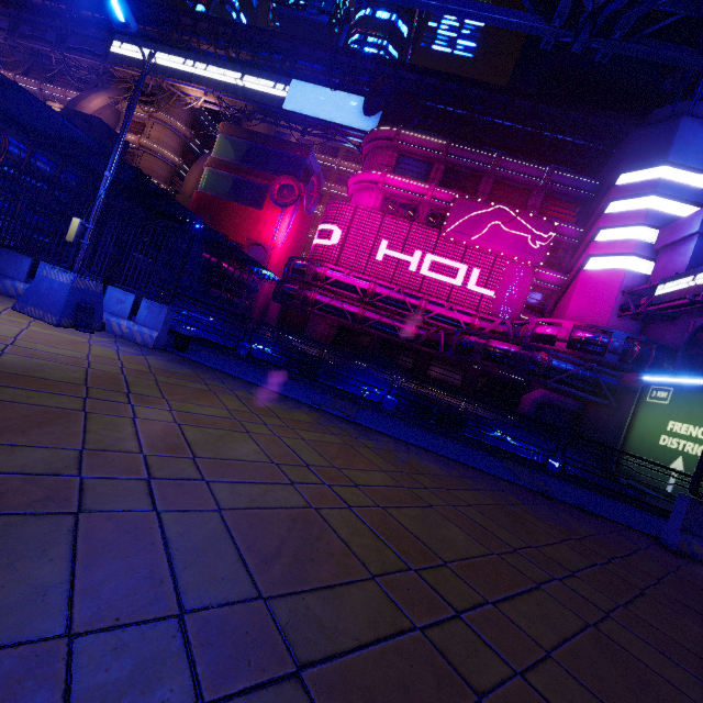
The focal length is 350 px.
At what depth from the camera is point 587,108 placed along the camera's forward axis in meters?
37.8

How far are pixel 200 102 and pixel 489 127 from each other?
38.3 metres

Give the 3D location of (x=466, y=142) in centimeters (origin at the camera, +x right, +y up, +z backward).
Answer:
(1377, 2510, -4216)

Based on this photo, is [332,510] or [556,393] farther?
[556,393]

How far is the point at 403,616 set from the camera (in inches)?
88.2

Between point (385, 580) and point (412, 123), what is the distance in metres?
42.8

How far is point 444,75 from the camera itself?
3984 centimetres

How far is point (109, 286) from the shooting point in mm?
7988

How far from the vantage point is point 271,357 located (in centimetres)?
2514

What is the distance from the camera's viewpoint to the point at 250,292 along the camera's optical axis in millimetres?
44531

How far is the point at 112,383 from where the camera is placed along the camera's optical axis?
4.64 metres

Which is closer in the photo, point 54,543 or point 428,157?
point 54,543

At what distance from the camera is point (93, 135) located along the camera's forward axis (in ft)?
114

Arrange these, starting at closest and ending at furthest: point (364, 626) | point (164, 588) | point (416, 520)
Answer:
point (164, 588)
point (364, 626)
point (416, 520)

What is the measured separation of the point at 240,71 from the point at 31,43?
103ft

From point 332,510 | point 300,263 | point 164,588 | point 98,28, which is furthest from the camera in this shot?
point 98,28

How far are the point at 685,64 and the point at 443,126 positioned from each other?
137 ft

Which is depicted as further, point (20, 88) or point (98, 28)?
point (98, 28)

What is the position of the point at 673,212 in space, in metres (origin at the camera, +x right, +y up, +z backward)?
(25.49, 10.99, -27.80)

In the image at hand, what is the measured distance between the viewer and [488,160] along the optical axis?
34.4 m

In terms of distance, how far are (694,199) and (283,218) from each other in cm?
4005

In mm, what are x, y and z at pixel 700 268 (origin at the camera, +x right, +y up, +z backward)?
(20231, 4811, -20391)

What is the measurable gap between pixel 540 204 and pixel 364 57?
88.2 feet
